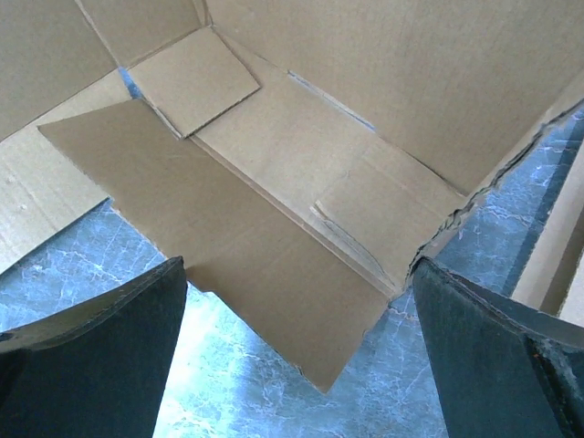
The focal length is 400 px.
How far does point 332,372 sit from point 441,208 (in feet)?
0.29

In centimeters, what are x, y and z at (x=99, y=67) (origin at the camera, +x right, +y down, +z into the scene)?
(-10.9, -8.6, 22.5)

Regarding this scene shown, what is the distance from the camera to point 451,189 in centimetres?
18.1

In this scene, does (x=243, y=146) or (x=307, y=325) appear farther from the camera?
(x=243, y=146)

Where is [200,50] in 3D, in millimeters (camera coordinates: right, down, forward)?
(-51, -94, 221)

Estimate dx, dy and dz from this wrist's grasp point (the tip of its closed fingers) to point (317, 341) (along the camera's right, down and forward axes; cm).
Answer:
(0.7, 3.1, 0.5)

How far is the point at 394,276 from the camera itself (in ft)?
0.55

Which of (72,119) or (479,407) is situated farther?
(72,119)

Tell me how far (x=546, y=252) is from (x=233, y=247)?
0.14 m

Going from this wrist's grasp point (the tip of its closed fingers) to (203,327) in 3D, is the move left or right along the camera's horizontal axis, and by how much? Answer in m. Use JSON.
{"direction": "left", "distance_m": 0.046}

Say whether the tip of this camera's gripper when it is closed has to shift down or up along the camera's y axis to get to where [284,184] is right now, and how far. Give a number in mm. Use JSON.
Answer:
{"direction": "up", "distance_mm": 34}

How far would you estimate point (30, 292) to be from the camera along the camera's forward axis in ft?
0.69

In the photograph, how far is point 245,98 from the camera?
210 millimetres

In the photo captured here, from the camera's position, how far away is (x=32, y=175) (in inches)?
8.95

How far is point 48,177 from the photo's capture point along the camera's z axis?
226 millimetres

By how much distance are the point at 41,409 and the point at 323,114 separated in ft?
0.56

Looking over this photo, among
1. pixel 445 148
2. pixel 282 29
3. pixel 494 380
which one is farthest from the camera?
pixel 282 29

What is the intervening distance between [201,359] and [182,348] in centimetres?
1.1

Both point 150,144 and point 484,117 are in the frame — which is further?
point 150,144

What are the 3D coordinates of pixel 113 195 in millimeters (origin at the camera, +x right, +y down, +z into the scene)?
(-81, -11, 181)

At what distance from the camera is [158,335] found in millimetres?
120

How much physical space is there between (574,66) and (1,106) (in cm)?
25.6

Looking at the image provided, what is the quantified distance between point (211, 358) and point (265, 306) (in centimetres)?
5.0

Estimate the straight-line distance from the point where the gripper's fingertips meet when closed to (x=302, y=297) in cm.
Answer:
2.1

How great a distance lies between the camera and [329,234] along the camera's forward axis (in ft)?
0.59

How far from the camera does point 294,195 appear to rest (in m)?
0.19

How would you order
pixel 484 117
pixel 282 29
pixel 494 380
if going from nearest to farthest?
pixel 494 380, pixel 484 117, pixel 282 29
